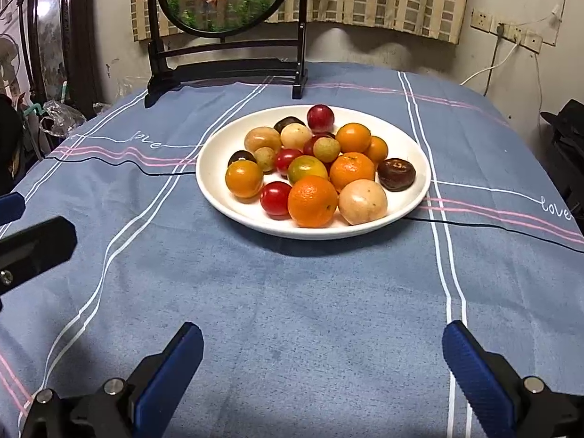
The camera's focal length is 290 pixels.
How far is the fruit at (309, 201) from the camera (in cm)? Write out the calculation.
Physical size ~ 4.1 cm
Edge pixels: (288, 198), (337, 206)
Size in the image = sqrt((337 - 288)**2 + (206 - 198)**2) = 50 px
Depth = focal length * physical size / size in the image = 290 * 4.1 / 50 = 23.8 cm
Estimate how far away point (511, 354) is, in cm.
18.0
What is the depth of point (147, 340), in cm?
18.1
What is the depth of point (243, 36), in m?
0.978
